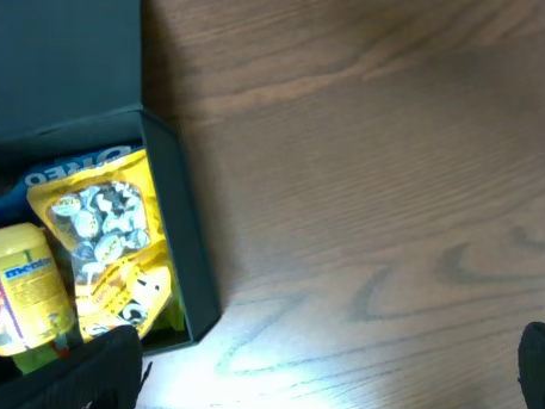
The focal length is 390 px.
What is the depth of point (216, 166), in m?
0.368
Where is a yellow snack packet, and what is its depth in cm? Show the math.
Pixel: (96, 206)
Edges: (85, 170), (142, 336)
Size in pixels = √((142 − 85)² + (336 − 170)²) = 176 px
Actual size ≈ 14.0 cm
Depth = focal length × actual size / size in pixels = 390 × 14.0 / 176 = 31.0 cm
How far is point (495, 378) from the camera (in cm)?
37.2
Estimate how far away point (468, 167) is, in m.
0.377
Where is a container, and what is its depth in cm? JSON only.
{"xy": [2, 261], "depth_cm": 29.6}
